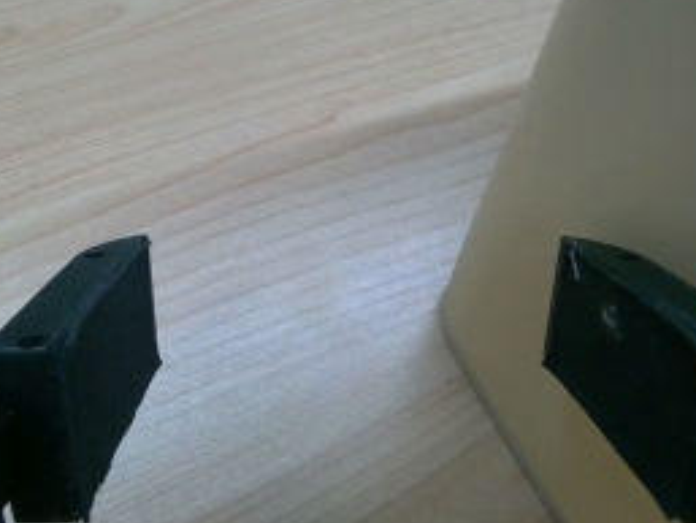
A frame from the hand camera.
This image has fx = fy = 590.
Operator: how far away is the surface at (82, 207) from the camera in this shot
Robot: About 17.2 cm
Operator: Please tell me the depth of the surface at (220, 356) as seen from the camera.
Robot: About 15.2 cm
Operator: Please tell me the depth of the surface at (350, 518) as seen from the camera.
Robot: About 13.5 cm
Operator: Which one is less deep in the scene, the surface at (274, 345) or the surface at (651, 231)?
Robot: The surface at (651, 231)
